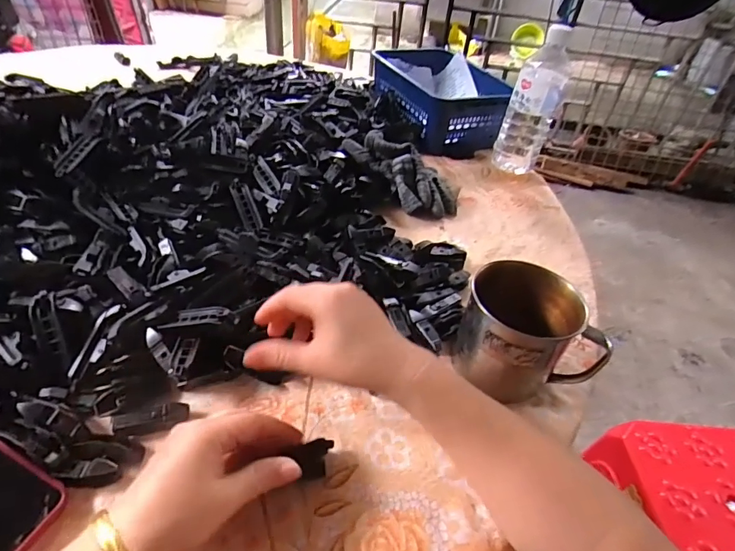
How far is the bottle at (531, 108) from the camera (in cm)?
62.4
